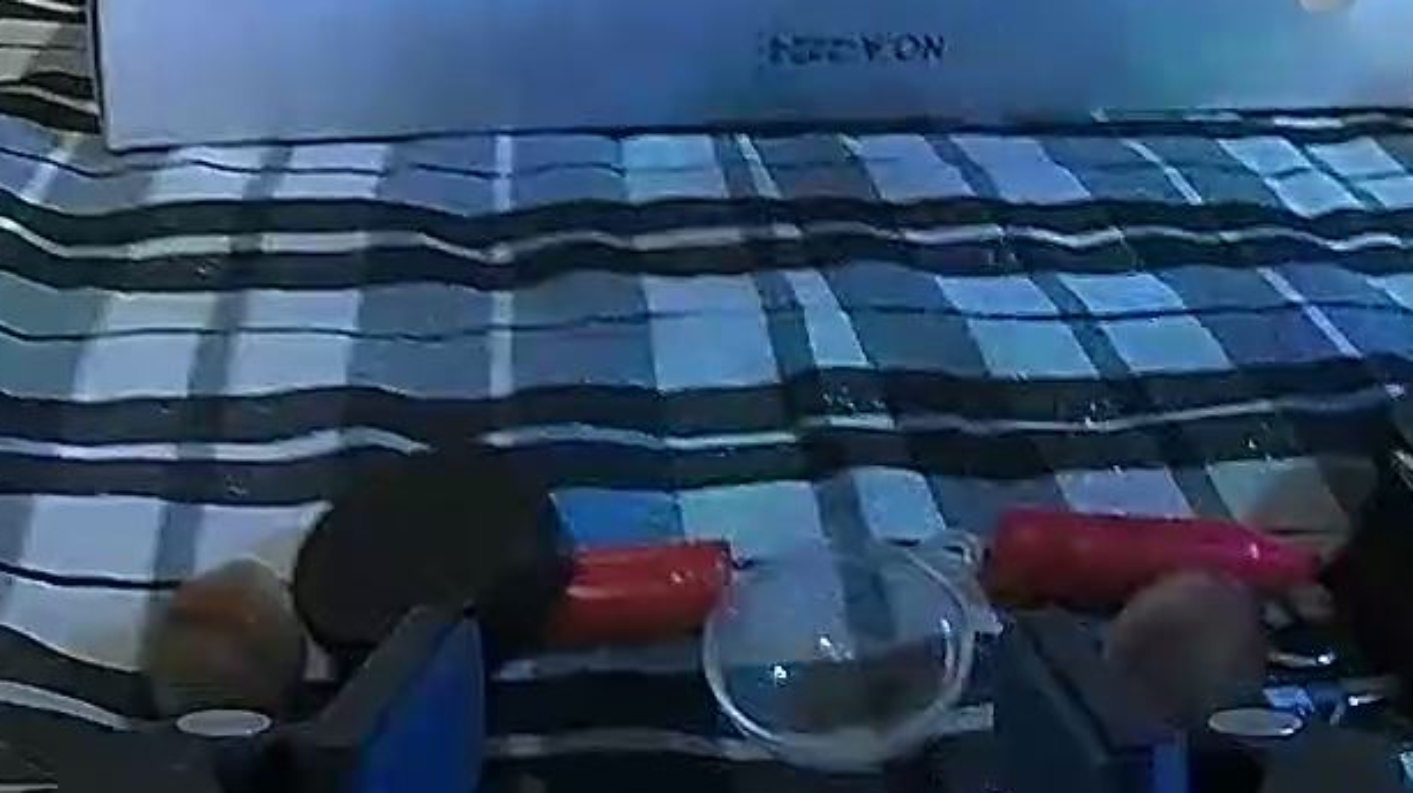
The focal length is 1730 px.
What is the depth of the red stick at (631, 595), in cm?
21.2
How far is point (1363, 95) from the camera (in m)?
0.384
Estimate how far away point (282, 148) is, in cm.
32.4
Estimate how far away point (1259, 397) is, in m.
0.263
